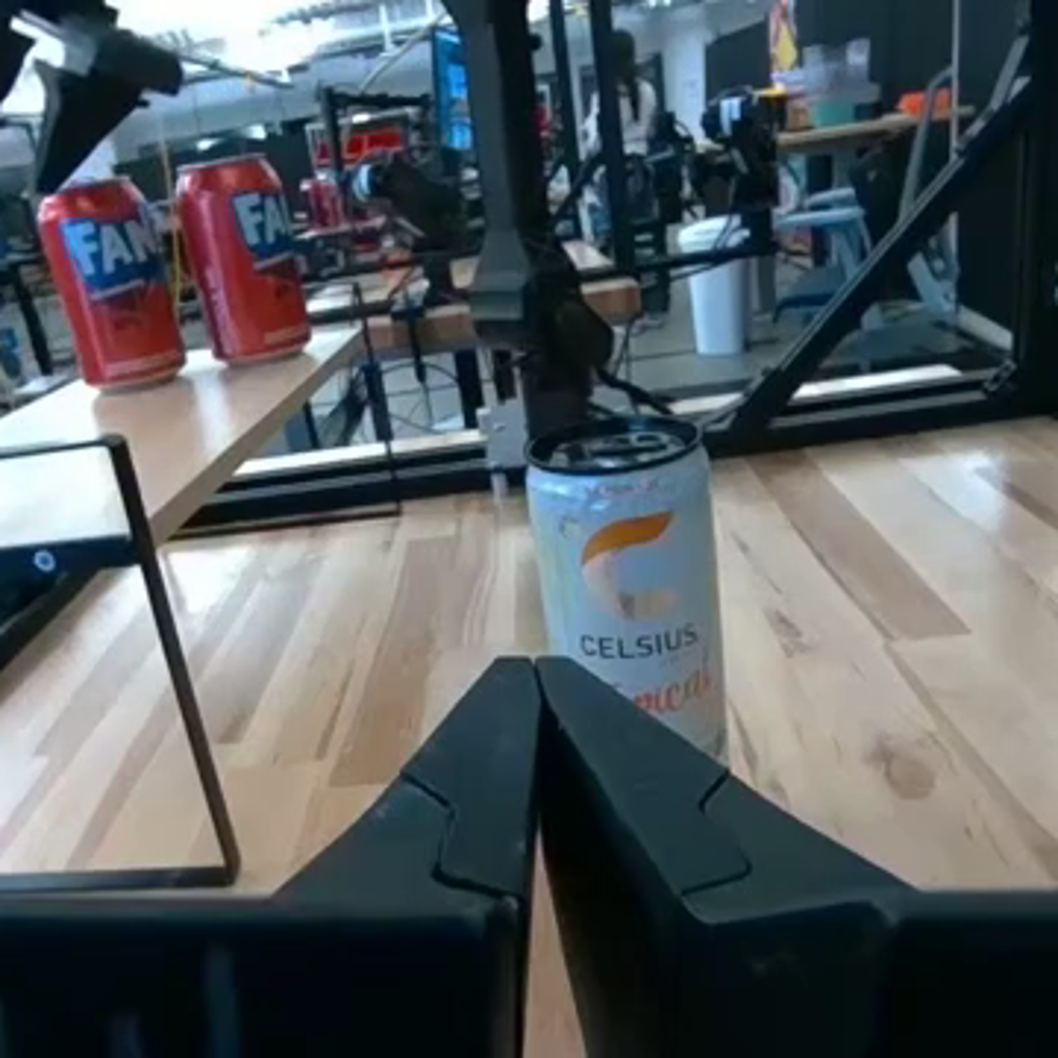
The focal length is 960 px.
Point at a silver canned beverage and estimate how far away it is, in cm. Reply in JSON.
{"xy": [618, 468], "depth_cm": 27.8}
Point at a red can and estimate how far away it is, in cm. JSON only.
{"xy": [104, 239], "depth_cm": 58.7}
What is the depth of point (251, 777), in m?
0.438
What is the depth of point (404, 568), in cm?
64.0
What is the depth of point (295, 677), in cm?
52.5
